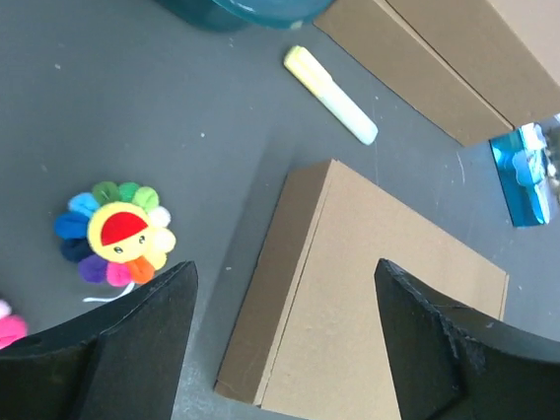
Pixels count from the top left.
Please tell me the depth of the surface at 467,283 as seen from the camera. (in cm)
37
Please compute the straight-line distance between the surface at 467,283 and the surface at 393,38. (in cm)
24
Between the surface at 297,136 and the surface at 104,289, what's closest to the camera?
surface at 104,289
I'd like the distance from the camera to the surface at 393,38. (in cm)
36
What depth does the camera see the surface at 329,292 at in cm?
28
I'd like the distance from the camera to the surface at 1,10. (in cm)
24
camera to the surface at 175,83 distance pls
(in cm)
30
